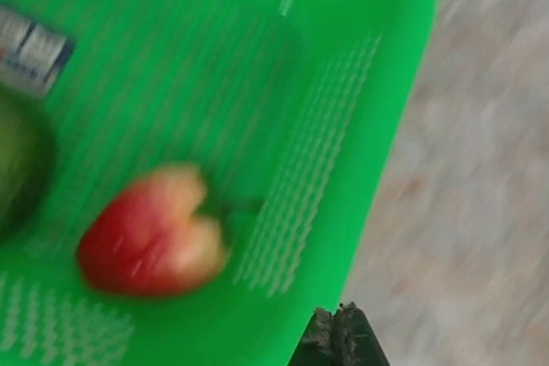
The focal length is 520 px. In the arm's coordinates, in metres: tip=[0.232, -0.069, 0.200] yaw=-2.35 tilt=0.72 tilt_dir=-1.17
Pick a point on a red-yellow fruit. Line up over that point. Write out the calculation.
Red-yellow fruit: pixel (154, 233)
Going straight down, the gripper lands at: (229, 284)
Offset right in the image ≈ -0.035 m
Offset up in the image ≈ 0.024 m
Image right, in the arm's axes = (cos(yaw), sin(yaw)) = (cos(-2.35), sin(-2.35)) = (-0.703, -0.711)
Image up, in the arm's axes = (-sin(yaw), cos(yaw)) = (0.711, -0.703)
Move = offset right × image right + offset up × image up = -0.035 × (-0.703, -0.711) + 0.024 × (0.711, -0.703) = (0.042, 0.008) m
New position = tip + move = (0.232, -0.069) + (0.042, 0.008) = (0.274, -0.061) m
Length of the move = √(0.042² + 0.008²) = 0.043 m
Lined up before moving (within 0.02 m)? 0.043 ≥ 0.02, so no
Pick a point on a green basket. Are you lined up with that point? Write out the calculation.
Green basket: pixel (371, 144)
Going straight down, the gripper lands at: (229, 284)
Offset right in the image ≈ 0.051 m
Offset up in the image ≈ 0.060 m
Image right, in the arm's axes = (cos(yaw), sin(yaw)) = (cos(-2.35), sin(-2.35)) = (-0.703, -0.711)
Image up, in the arm's axes = (-sin(yaw), cos(yaw)) = (0.711, -0.703)
Move = offset right × image right + offset up × image up = 0.051 × (-0.703, -0.711) + 0.060 × (0.711, -0.703) = (0.007, -0.078) m
New position = tip + move = (0.232, -0.069) + (0.007, -0.078) = (0.239, -0.147) m
Length of the move = √(0.007² + (-0.078)²) = 0.078 m
Lined up (within 0.02 m)? 0.078 ≥ 0.02, so no
